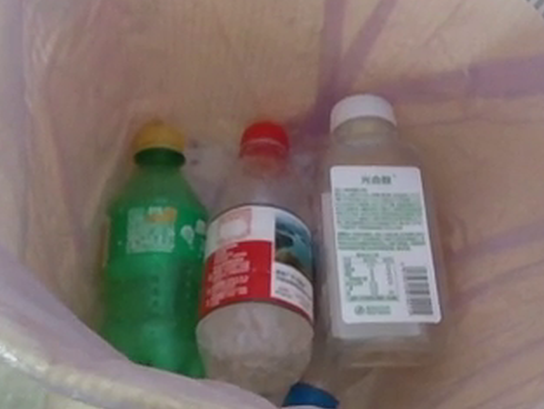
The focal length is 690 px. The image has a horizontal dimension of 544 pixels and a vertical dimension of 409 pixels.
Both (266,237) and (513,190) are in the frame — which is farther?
(266,237)

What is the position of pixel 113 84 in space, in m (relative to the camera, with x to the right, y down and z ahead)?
(-0.084, -0.064, 0.367)

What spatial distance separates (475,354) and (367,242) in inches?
3.27

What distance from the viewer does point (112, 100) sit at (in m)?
0.375

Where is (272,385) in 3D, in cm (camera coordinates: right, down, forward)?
(0.0, 9.7, 36.4)

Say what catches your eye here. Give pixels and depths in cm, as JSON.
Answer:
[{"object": "green bottle", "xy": [152, 267], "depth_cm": 38.3}, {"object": "red-capped bottle", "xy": [256, 274], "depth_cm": 35.6}, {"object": "white-capped bottle", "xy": [379, 248], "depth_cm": 37.0}]

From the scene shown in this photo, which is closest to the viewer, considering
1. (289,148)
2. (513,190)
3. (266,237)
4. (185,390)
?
(185,390)

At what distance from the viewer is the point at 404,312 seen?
352mm

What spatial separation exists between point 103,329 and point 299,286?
11.4 centimetres

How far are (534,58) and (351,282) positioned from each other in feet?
0.466

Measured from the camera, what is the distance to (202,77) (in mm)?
425

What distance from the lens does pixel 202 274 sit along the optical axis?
1.248 feet

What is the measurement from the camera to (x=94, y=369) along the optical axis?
132 millimetres

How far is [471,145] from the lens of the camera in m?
0.379

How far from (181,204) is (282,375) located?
0.116 metres

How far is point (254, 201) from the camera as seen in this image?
1.290 ft

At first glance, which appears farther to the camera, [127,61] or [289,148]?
[289,148]

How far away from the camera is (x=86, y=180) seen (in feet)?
1.141
